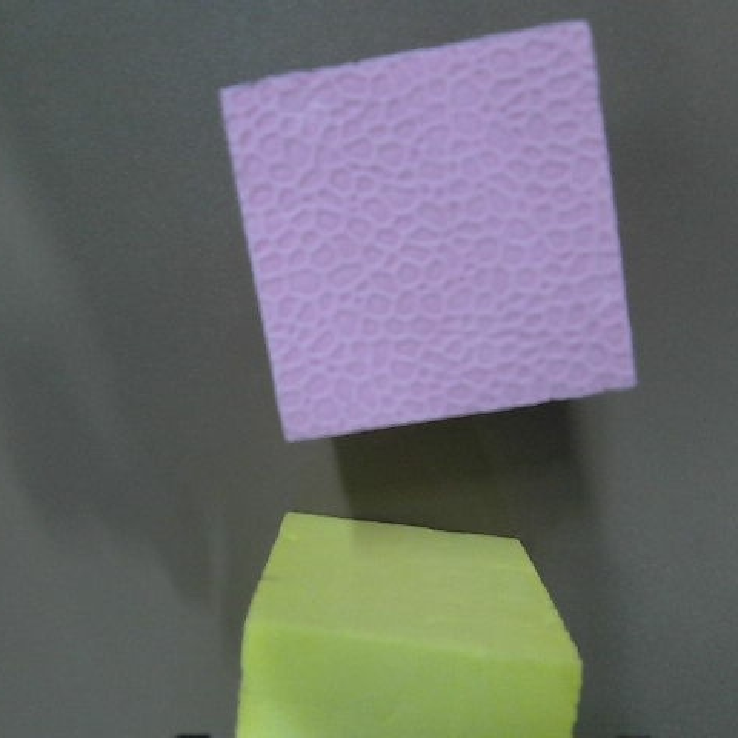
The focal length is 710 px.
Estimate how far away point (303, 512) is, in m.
0.192
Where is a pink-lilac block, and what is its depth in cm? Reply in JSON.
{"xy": [434, 277], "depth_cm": 12.0}
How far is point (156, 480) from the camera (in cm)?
19.2
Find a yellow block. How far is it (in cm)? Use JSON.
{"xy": [402, 644], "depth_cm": 12.8}
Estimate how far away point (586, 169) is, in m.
0.116
